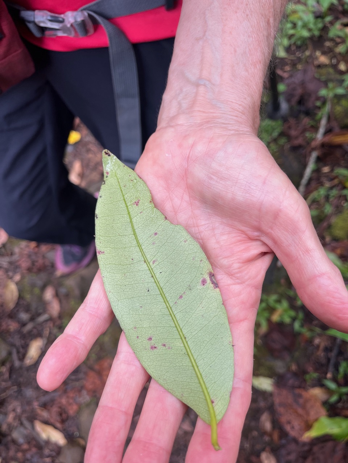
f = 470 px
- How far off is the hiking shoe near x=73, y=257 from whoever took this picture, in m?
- 0.759 meters
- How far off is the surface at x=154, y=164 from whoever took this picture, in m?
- 0.497 meters
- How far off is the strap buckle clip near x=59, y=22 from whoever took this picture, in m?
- 0.513 meters
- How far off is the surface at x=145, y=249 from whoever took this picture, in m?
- 0.460 meters
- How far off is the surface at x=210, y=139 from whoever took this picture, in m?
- 0.461 meters
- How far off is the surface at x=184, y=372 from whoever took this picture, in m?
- 0.436 meters
